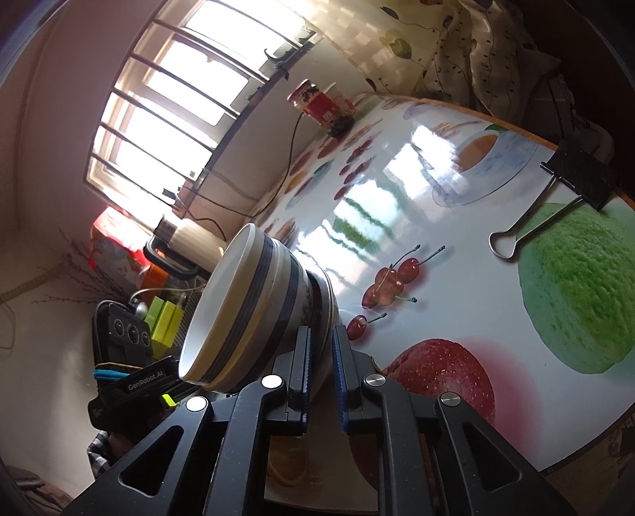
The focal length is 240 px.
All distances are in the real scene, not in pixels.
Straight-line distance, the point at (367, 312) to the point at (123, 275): 101.2cm.
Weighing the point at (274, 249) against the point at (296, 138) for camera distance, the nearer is the point at (274, 249).
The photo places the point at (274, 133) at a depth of 63.8cm.
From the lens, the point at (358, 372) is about 8.5cm away.
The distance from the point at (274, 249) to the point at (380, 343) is 8.3cm.
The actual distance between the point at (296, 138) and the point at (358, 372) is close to 71.4cm.
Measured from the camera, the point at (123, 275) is 75.8cm away.
